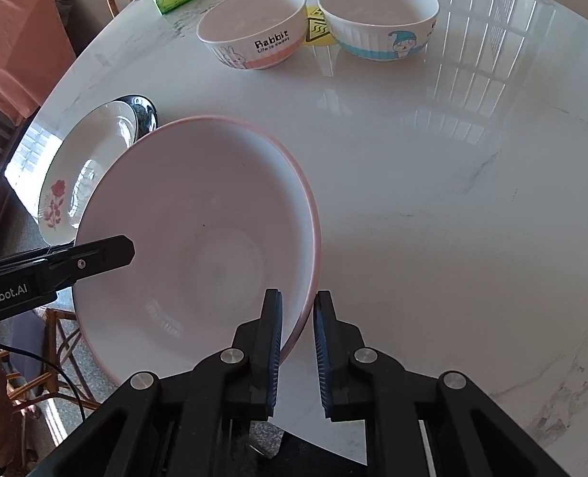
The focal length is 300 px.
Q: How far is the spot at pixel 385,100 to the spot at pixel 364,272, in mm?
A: ~150 millimeters
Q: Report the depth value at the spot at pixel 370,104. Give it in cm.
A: Its depth is about 22.9 centimeters.
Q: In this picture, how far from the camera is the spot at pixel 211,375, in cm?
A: It's 7.3 centimeters away.
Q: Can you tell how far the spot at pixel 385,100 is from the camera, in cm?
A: Roughly 22.7 centimeters.
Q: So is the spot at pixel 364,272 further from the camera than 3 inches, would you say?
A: Yes.
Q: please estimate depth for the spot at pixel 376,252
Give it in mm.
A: Somewhere near 195 millimeters.
